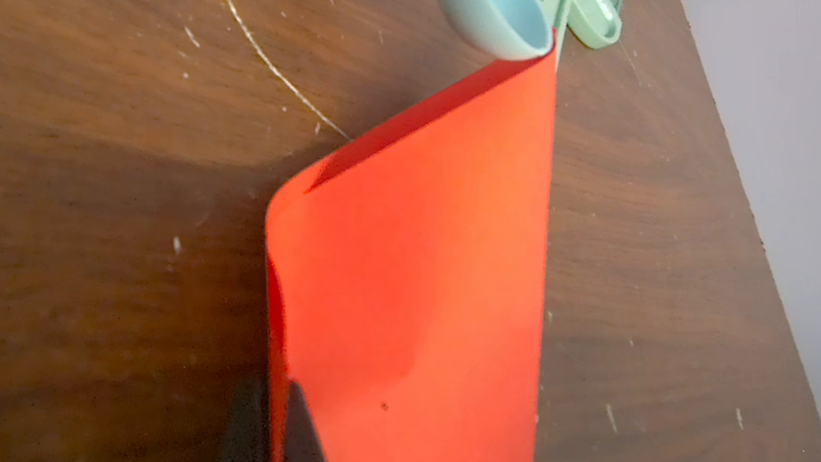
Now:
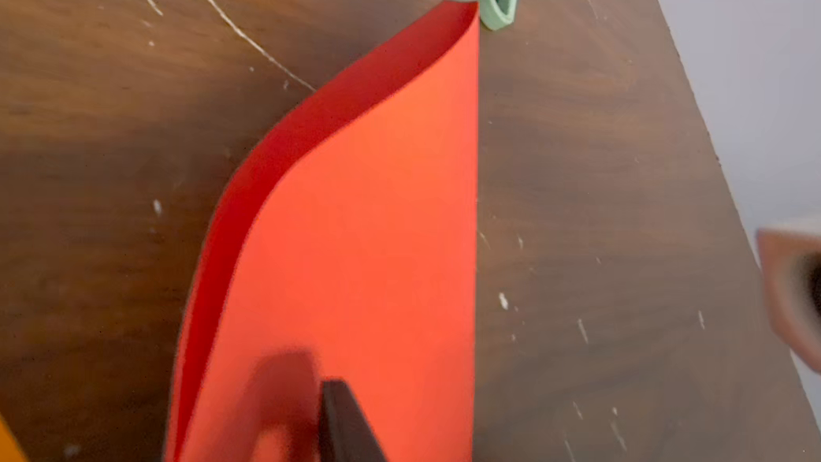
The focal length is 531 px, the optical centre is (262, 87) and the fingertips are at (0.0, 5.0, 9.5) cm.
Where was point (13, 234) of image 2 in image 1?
[29, 260]
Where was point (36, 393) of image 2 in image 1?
[34, 433]
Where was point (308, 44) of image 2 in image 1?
[343, 88]
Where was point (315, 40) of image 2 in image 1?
[350, 84]
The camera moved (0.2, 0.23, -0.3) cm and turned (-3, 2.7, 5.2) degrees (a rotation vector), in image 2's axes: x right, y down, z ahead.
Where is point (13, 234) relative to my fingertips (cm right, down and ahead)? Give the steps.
Same point in image 1: (29, 260)
Lens distortion: small, but non-square pixels can throw off triangulation
Depth ≈ 8.8 cm
Right of the camera = (x - centre x) × depth / focal length = (13 - 262) × 8.8 / 531 = -4.1 cm
Down from the camera = (y - centre y) × depth / focal length = (234 - 87) × 8.8 / 531 = 2.4 cm
Offset = (right, down, depth) - fingertips = (-4.1, 2.4, 8.8) - (0.0, 5.0, 9.5) = (-4.1, -2.6, -0.7) cm
Is that point where the fingertips would close? no
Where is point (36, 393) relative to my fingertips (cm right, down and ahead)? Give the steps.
Same point in image 1: (34, 433)
Lens distortion: small
Without the rotation = (34, 433) rotated by (3, -2.7, -5.2) degrees = (43, 421)
Parallax in y = 421 - 393 = 28 px
Pixels from centre = 421 - 87 = 334 px
Depth = (focal length × move down - pixels from centre × move ahead) / parallax = (531 × 0.23 - 334 × (-0.3)) / 28 = (122.13 - (-100.2)) / 28 = 222.33 / 28 = 7.9 cm
Right of the camera ≈ -3.4 cm
Down from the camera ≈ 4.3 cm
Offset = (right, down, depth) - fingertips = (-3.4, 4.3, 7.9) - (0.0, 5.0, 9.5) = (-3.4, -0.7, -1.6) cm
Is that point where the fingertips would close? maybe
